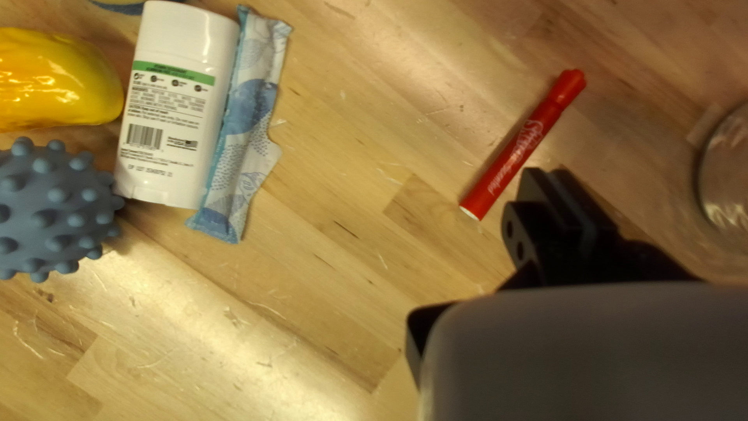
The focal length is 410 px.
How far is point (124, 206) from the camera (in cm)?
26.8
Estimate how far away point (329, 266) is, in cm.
28.3
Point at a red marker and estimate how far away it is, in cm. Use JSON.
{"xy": [523, 146], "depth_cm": 27.9}
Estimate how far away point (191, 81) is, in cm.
23.9
